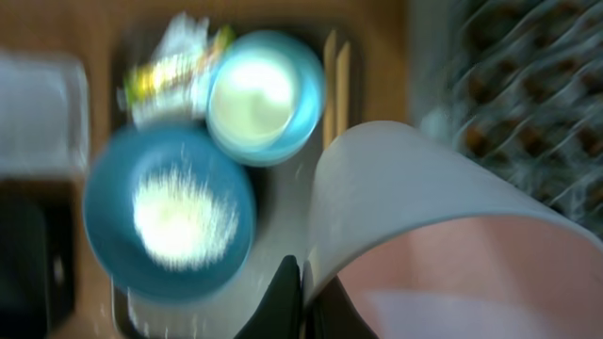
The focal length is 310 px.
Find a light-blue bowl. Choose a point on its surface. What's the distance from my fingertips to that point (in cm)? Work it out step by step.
Where the fingertips would meet: at (298, 280), depth: about 9.5 cm
Light-blue bowl: at (143, 153), depth: about 36.3 cm
Forward = object depth - fingertip depth = 36.3 - 9.5 = 26.8 cm
Right of the fingertips: about -18.5 cm
Down from the fingertips: about -5.2 cm
Distance = sqrt(forward^2 + right^2 + down^2) = sqrt(26.8^2 + (-18.5)^2 + (-5.2)^2) = 33.0 cm
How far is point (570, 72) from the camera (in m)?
0.306
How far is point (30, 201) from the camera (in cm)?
38.6
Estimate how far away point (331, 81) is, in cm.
34.3
